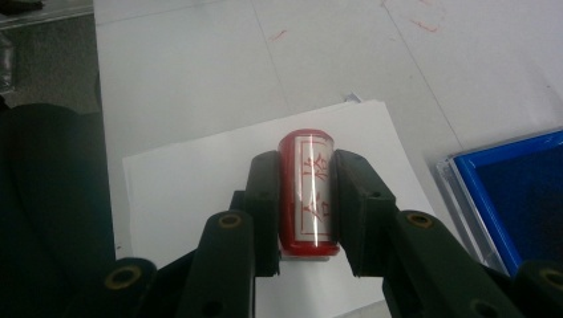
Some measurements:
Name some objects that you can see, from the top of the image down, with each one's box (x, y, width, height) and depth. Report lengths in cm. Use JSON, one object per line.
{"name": "white paper sheet", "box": [123, 101, 310, 217], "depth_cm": 15.2}
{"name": "blue tray", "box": [454, 131, 109, 145], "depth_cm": 14.6}

